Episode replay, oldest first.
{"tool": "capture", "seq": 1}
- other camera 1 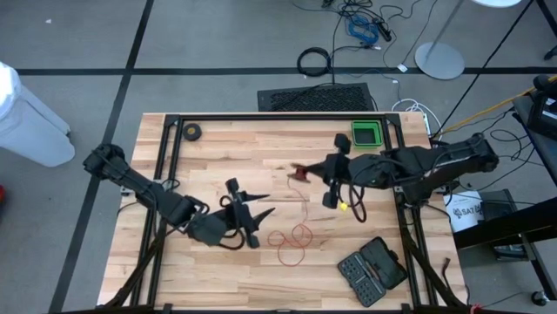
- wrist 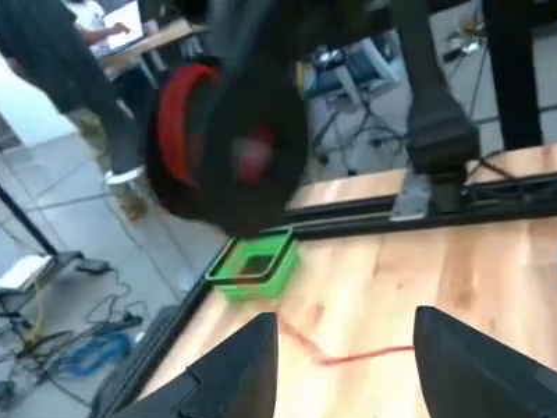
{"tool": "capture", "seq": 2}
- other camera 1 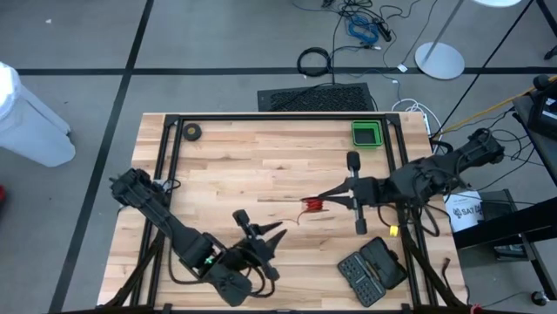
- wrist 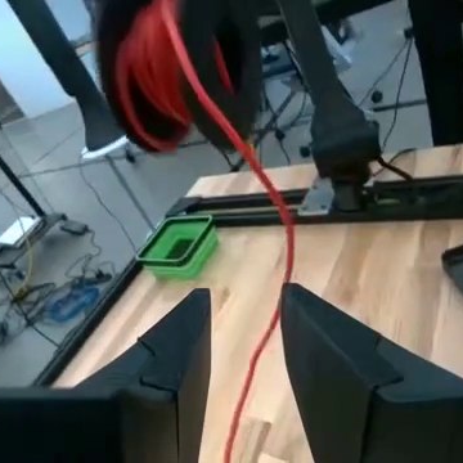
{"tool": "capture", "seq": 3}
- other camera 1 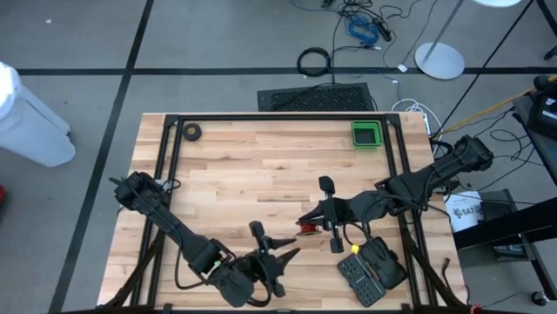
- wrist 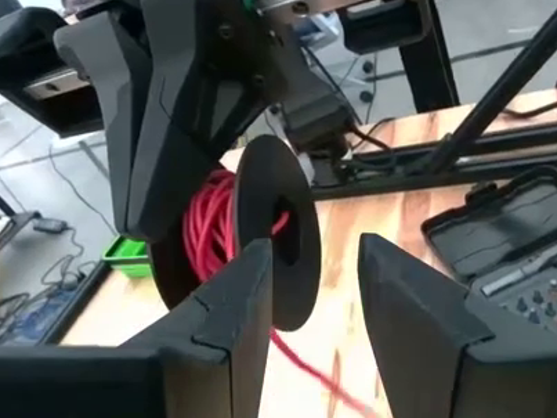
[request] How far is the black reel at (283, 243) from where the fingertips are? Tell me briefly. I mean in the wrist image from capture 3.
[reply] Around 5.2 cm, I'd say.
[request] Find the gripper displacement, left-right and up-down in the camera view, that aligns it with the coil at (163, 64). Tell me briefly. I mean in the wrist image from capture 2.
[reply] 2.7 cm left and 6.2 cm up in the tool frame.
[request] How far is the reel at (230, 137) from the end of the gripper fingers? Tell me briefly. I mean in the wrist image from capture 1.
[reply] Looks like 12.7 cm.
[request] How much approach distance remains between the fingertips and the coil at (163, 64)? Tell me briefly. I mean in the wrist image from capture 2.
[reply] About 5.8 cm along the axis.
